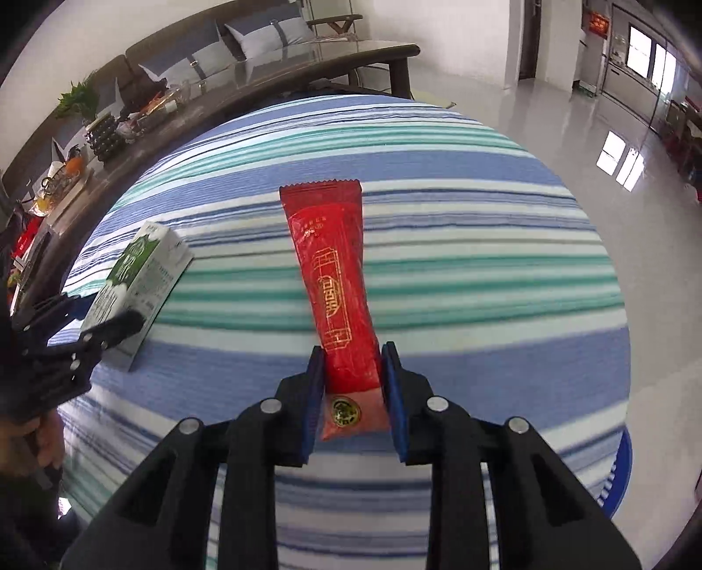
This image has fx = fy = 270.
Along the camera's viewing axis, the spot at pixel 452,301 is 0.154 metres out.
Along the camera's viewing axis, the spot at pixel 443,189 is 0.207 metres out.
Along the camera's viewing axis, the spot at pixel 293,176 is 0.242 metres out.
